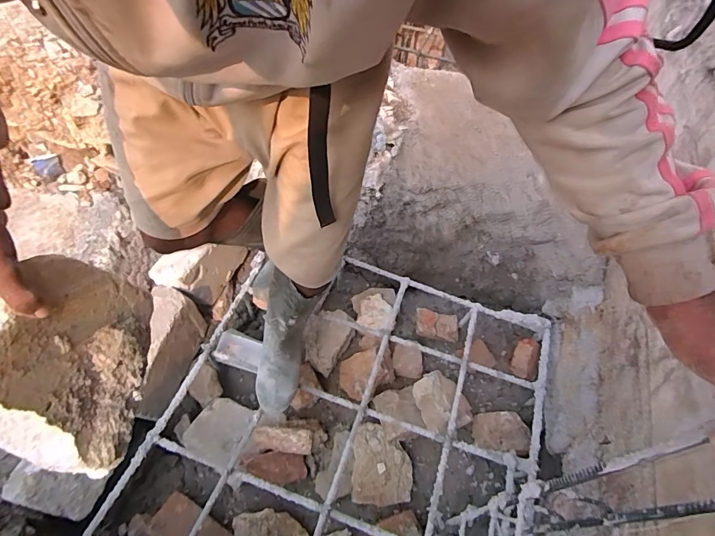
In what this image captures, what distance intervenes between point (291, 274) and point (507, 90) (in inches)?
19.67

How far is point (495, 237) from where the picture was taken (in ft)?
4.352

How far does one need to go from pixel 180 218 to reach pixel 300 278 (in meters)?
0.212

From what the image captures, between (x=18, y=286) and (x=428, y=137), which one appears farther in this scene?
(x=428, y=137)

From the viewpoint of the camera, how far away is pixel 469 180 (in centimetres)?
134.8

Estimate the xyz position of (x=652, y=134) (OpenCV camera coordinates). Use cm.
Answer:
(21.4, -9.7, 30.1)

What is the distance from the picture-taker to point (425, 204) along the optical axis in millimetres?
1323

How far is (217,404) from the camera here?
1.135 meters

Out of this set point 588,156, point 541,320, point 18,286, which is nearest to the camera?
point 588,156

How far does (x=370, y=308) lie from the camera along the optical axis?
1.313m

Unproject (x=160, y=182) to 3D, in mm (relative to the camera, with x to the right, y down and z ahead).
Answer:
(-276, -119, 581)

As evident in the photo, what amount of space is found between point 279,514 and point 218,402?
0.328 meters

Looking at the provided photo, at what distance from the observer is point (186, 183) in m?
0.604

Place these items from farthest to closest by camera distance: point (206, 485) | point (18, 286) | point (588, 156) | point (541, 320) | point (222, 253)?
point (222, 253) → point (541, 320) → point (206, 485) → point (18, 286) → point (588, 156)

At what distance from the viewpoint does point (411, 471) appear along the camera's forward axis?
109.9 centimetres

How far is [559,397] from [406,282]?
1.700 feet

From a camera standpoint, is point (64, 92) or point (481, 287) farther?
point (481, 287)

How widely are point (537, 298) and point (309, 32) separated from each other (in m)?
1.279

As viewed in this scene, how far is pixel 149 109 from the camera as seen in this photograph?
1.718ft

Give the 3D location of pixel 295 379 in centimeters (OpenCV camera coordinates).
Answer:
(-15.6, 28.2, 104.8)

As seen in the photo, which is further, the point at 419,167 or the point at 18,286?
the point at 419,167

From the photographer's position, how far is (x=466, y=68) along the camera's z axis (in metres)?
0.276

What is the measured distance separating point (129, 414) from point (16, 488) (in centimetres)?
54.1
